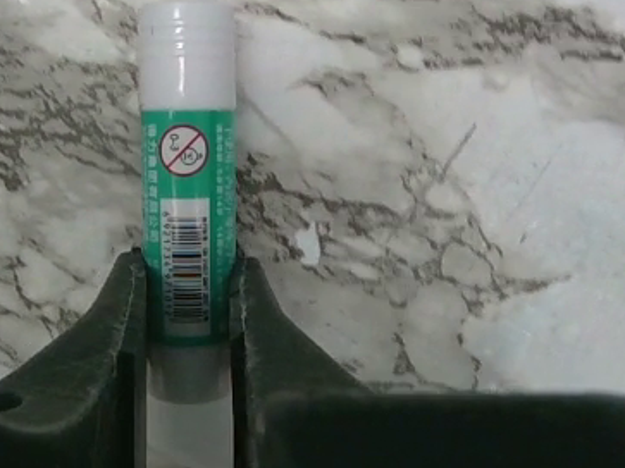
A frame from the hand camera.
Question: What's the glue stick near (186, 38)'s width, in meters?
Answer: ~0.018 meters

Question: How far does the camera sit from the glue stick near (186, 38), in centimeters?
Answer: ~13.2 centimeters

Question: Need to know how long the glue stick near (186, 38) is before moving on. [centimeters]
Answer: ~8.1 centimeters

